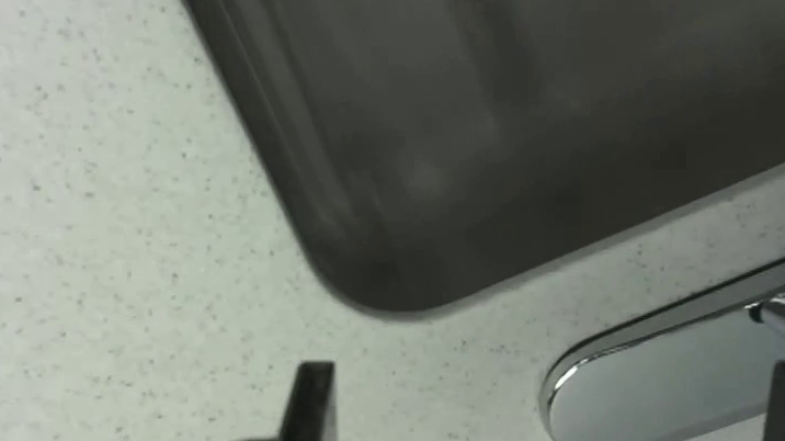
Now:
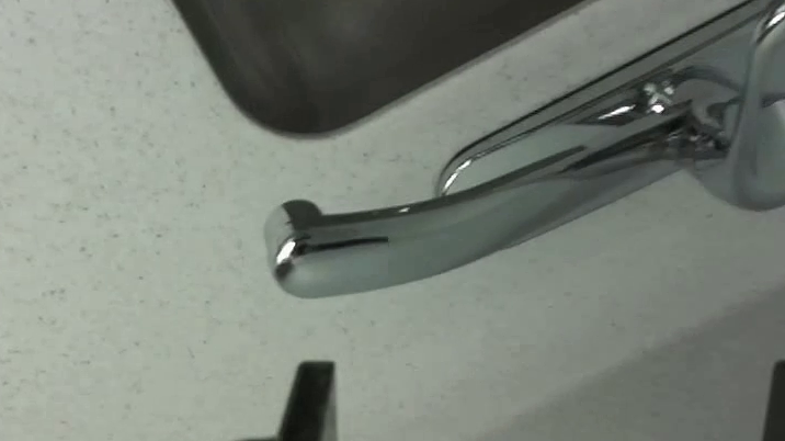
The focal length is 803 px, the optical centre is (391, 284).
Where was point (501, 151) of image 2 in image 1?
[632, 349]
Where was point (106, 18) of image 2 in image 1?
[180, 174]
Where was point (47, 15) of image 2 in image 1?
[112, 167]
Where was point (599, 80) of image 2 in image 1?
[749, 275]
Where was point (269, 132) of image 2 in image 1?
[353, 309]
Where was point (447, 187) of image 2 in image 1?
[560, 384]
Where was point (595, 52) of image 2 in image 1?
[747, 243]
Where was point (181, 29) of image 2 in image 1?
[266, 190]
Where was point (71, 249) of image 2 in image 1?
[106, 429]
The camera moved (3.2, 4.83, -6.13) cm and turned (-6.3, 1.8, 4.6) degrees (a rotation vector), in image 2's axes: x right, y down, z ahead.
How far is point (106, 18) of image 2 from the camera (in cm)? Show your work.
In image 1: (180, 174)
Lens distortion: small
With the camera's turn undone = (180, 174) rotated by (6.3, -1.8, -4.6) degrees = (136, 100)
Parallax in y = 100 - 18 = 82 px
Pixels from centre = 100 - 284 = -184 px
Depth = (focal length * move down - pixels from centre * move ahead) / parallax = (803 * 4.83 - (-184) * (-6.13)) / 82 = (3878.49 - 1127.92) / 82 = 2750.57 / 82 = 33.5 cm
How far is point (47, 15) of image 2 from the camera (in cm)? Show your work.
In image 1: (112, 167)
Lens distortion: small
With the camera's turn undone = (112, 167) rotated by (6.3, -1.8, -4.6) degrees = (65, 98)
Parallax in y = 98 - 15 = 83 px
Pixels from centre = 98 - 284 = -186 px
Depth = (focal length * move down - pixels from centre * move ahead) / parallax = (803 * 4.83 - (-186) * (-6.13)) / 83 = (3878.49 - 1140.18) / 83 = 2738.31 / 83 = 33.0 cm
